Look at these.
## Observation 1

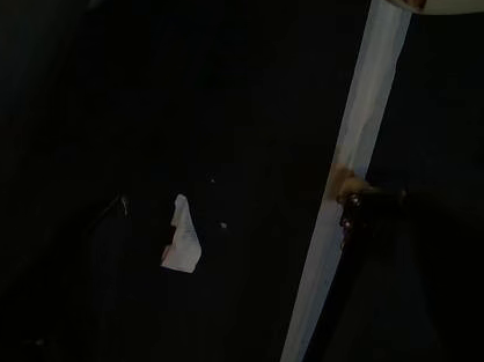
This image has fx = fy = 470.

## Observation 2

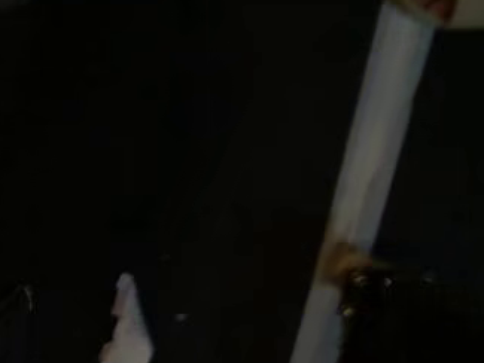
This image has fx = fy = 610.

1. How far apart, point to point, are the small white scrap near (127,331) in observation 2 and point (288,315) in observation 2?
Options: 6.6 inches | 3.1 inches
6.6 inches
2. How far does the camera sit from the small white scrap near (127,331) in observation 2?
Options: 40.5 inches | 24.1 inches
24.1 inches
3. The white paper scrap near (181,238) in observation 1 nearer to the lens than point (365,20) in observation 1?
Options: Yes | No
No
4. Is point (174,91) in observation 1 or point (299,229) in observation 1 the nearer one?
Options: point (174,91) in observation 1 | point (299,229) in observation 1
point (174,91) in observation 1
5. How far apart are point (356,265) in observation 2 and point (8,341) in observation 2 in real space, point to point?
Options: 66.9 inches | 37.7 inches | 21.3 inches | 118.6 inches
21.3 inches
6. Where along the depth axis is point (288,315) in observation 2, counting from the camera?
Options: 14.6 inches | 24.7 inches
24.7 inches
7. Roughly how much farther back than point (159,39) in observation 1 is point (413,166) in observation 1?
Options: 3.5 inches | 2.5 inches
3.5 inches
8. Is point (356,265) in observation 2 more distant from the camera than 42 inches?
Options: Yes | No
No
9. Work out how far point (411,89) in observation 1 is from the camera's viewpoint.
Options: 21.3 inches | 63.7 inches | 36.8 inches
21.3 inches
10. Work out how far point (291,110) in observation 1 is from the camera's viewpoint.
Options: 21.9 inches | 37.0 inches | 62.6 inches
21.9 inches
